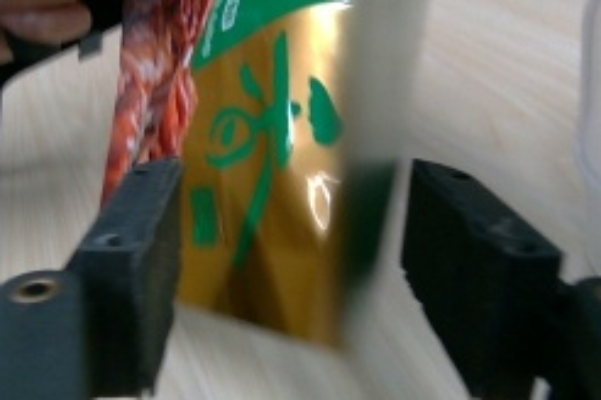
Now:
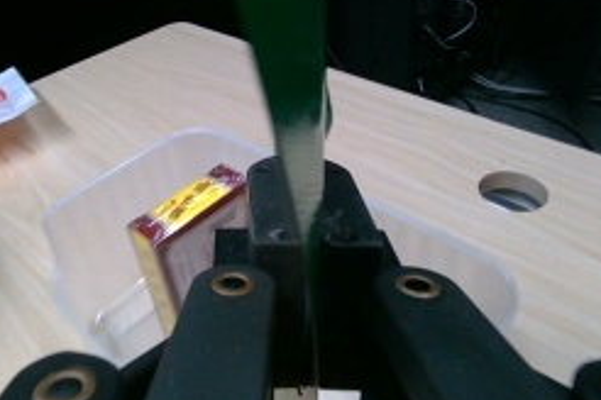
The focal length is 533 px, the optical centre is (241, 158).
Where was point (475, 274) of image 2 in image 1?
out of view
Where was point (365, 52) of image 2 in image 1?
out of view
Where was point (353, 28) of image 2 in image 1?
out of view
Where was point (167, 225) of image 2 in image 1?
out of view
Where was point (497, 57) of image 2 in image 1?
out of view
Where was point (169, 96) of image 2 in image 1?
out of view
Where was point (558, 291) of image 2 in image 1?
out of view
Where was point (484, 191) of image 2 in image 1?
out of view
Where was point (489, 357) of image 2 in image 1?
on the gripper
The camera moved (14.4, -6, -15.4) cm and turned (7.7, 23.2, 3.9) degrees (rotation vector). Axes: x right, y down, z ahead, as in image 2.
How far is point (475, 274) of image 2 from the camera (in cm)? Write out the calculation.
Match in image 1: out of view, so can't triangulate
Estimated depth ≈ 25.2 cm
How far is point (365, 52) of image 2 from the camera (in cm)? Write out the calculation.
Match in image 1: out of view, so can't triangulate
Estimated depth ≈ 158.8 cm
